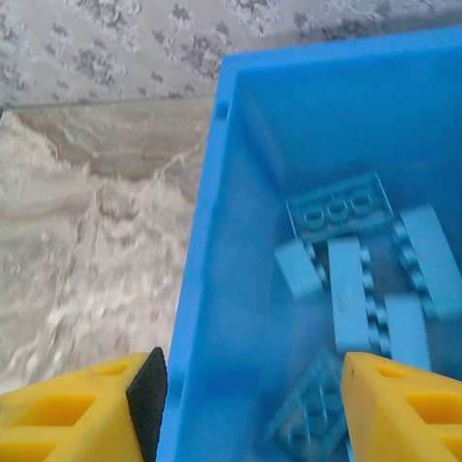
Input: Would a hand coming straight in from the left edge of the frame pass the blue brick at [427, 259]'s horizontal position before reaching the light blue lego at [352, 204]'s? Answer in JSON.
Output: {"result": "no"}
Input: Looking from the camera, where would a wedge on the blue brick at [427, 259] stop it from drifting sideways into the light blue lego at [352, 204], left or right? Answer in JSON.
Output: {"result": "left"}
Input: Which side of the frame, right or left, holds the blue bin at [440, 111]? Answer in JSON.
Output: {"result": "right"}
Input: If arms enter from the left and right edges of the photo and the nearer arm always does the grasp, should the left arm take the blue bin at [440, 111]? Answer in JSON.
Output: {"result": "no"}
